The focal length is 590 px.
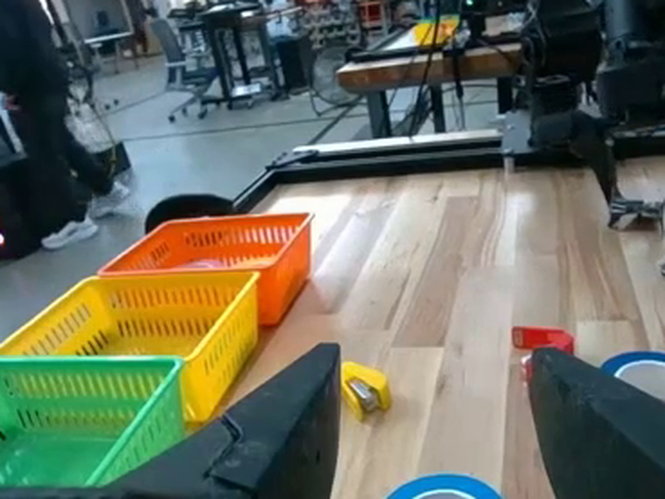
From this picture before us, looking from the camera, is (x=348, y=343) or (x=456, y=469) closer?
(x=456, y=469)

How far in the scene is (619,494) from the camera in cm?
7.0

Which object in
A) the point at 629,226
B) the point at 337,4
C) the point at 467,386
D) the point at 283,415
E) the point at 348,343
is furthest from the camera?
the point at 337,4

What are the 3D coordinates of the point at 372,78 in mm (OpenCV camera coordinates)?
(122, -508, 1760)

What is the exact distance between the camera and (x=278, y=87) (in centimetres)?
572.6

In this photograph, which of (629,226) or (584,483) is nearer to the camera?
(584,483)

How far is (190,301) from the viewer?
45.7 cm

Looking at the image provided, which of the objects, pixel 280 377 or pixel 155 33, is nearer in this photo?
pixel 280 377

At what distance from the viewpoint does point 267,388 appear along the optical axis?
0.279 ft

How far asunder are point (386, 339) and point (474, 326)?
6.5 centimetres

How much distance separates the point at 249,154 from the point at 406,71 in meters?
2.835

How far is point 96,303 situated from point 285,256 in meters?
0.153

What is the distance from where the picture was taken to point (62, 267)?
3.156m

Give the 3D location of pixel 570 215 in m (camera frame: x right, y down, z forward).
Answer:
(0.233, -0.034, 0.555)

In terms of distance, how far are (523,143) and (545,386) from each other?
66.4 centimetres

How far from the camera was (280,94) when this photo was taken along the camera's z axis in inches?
227.24

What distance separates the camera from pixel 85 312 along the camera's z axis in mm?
465

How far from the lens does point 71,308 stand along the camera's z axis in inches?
17.88

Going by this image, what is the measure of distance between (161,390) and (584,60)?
0.567 m

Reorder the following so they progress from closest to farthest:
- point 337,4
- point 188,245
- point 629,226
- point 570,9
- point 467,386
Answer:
point 467,386 → point 629,226 → point 188,245 → point 570,9 → point 337,4

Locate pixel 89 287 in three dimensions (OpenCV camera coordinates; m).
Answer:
(-0.188, 0.030, 0.471)

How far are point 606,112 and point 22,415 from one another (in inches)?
19.21

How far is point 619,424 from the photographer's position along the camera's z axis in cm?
7.0
